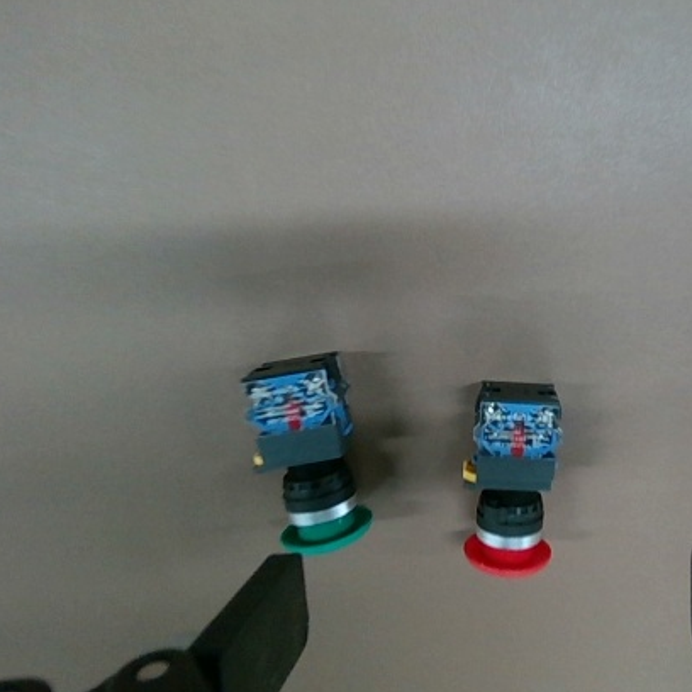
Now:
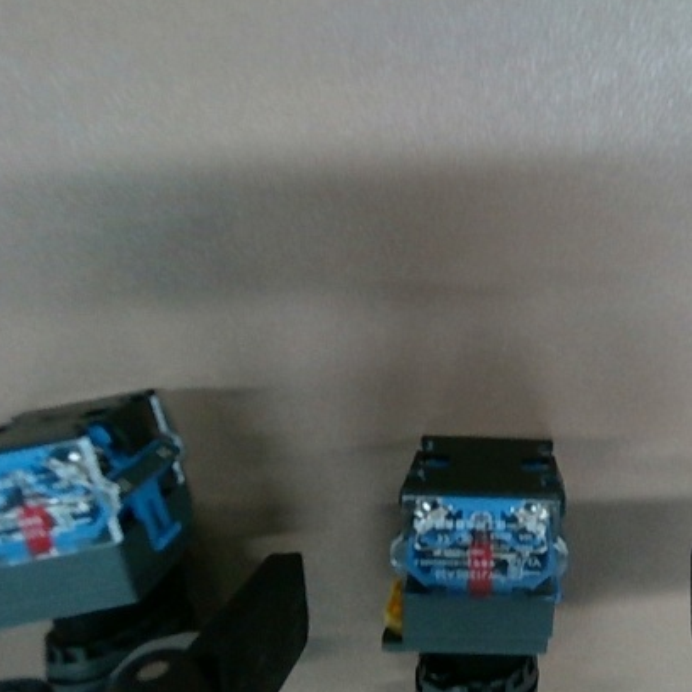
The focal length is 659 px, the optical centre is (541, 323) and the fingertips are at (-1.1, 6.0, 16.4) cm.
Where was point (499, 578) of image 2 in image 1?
[527, 447]
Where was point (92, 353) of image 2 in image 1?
[306, 330]
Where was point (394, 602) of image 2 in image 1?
[469, 464]
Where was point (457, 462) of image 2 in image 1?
[504, 391]
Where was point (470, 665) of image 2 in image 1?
[509, 496]
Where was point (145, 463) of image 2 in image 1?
[338, 389]
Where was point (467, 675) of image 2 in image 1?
[507, 502]
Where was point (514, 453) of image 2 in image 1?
[534, 389]
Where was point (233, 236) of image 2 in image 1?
[378, 262]
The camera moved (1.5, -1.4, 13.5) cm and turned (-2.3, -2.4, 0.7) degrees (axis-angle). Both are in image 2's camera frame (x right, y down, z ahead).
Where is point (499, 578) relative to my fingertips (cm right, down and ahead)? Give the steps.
In image 1: (527, 447)
Lens distortion: small
Without the rotation = (527, 447) rotated by (2.3, 2.4, -0.7) degrees = (556, 420)
Shift in y = 420 - 578 = -158 px
Pixels from centre = 420 - 323 = 97 px
Depth = (focal length * move down - pixels from centre * move ahead) / shift = (659 * (-1.4) - 97 * 13.5) / (-158) = (-922.6 - 1309.5) / (-158) = -2232.1 / (-158) = 14.1 cm
Right of the camera = (x - centre x) * depth / focal length = (499 - 541) * 14.1 / 659 = -0.9 cm
Down from the camera = (y - centre y) * depth / focal length = (578 - 323) * 14.1 / 659 = 5.5 cm
From the fingertips = (right, down, depth) - fingertips = (-0.9, 5.5, 14.1) - (-1.1, 6.0, 16.4) = (0.2, -0.5, -2.3) cm
Is that point where the fingertips would close? yes
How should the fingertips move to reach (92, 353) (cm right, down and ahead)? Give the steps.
In image 1: (306, 330)
Lens distortion: small
Without the rotation = (306, 330) rotated by (2.3, 2.4, -0.7) degrees = (337, 306)
Shift in x = 337 - 92 = 245 px
Pixels from centre = 337 - 541 = -204 px
Depth = (focal length * move right - pixels from centre * move ahead) / shift = (659 * 1.5 - (-204) * 13.5) / 245 = (988.5 - (-2754)) / 245 = 3742.5 / 245 = 15.3 cm
Right of the camera ≈ -10.6 cm
Down from the camera ≈ 0.7 cm
From the fingertips = (right, down, depth) - fingertips = (-10.6, 0.7, 15.3) - (-1.1, 6.0, 16.4) = (-9.5, -5.3, -1.1) cm
Is that point where the fingertips would close? no
